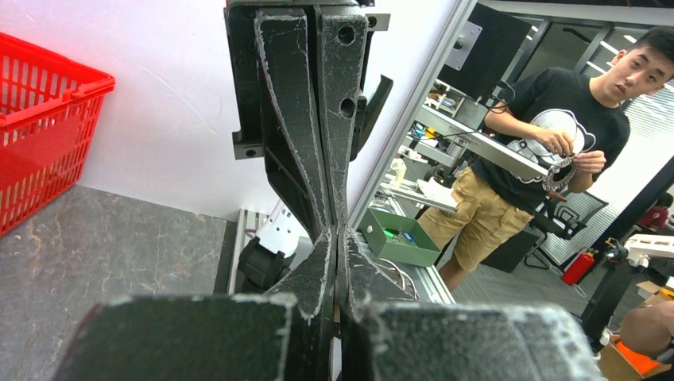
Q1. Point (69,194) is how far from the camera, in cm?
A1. 68.5cm.

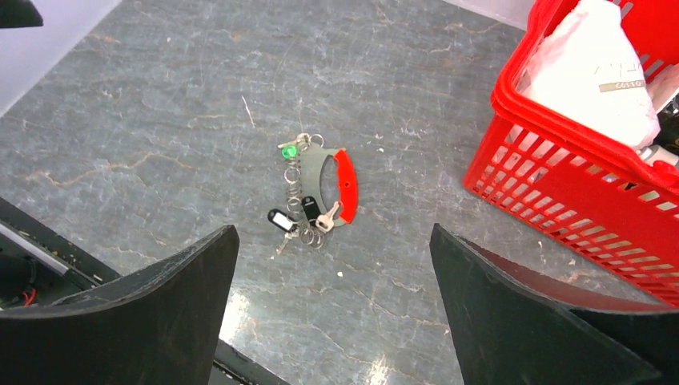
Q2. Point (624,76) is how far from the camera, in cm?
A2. 34.3cm.

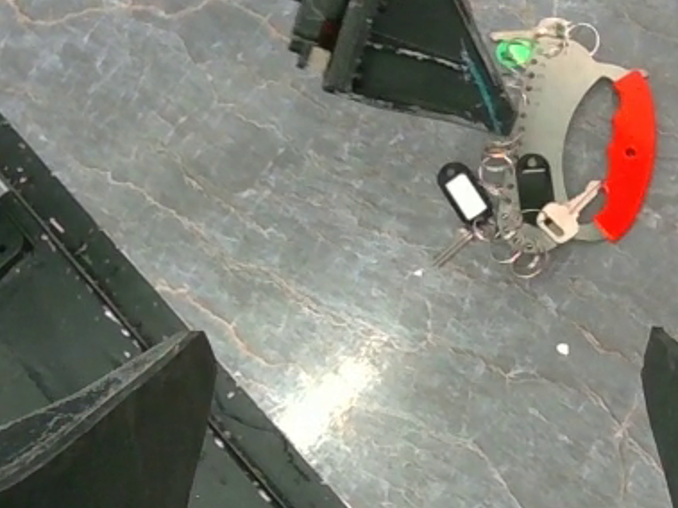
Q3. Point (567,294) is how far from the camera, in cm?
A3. 44.8cm.

